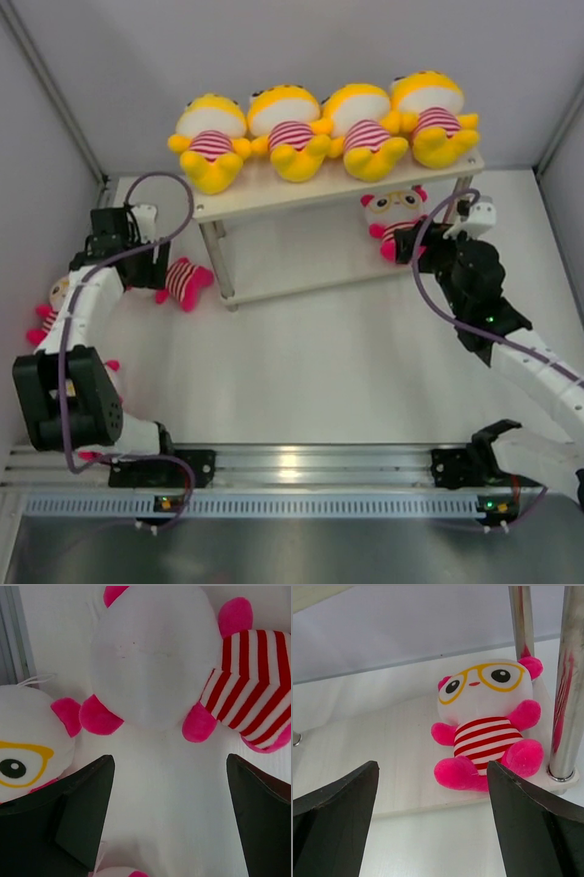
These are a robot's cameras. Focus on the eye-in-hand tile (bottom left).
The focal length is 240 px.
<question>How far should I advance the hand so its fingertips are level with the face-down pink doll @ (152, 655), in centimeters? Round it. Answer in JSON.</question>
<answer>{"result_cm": 7}</answer>
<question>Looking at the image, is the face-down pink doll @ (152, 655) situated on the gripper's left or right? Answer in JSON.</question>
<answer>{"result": "left"}</answer>
